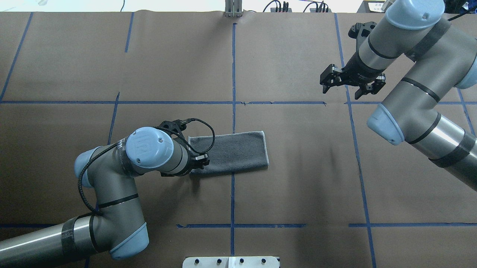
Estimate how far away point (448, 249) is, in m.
0.739
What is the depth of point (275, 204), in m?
0.781
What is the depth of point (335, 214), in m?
0.770
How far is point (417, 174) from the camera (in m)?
0.816
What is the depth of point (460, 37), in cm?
43.4
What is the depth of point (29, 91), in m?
0.901
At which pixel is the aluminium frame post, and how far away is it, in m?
(233, 8), 0.990 m
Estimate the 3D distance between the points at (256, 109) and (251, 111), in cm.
2.0
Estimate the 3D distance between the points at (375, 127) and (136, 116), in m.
0.716
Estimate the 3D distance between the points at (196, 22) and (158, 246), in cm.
81.2
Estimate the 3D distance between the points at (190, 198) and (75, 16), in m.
0.859
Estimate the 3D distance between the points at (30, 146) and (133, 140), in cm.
58.7
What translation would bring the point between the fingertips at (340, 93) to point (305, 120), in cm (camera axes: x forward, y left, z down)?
14.7, 5.9, 6.8
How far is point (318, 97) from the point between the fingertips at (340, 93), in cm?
17.3
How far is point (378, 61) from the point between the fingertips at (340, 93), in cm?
20.1
